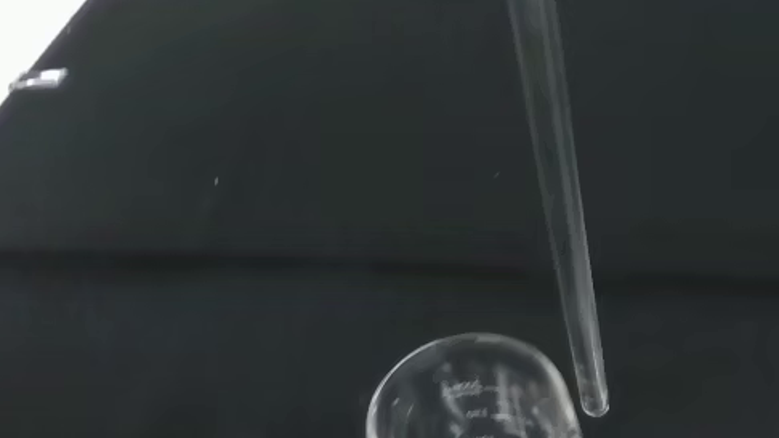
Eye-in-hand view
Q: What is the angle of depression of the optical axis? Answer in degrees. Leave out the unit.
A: 42
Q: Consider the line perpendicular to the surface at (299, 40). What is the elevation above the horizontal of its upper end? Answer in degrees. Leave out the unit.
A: 90
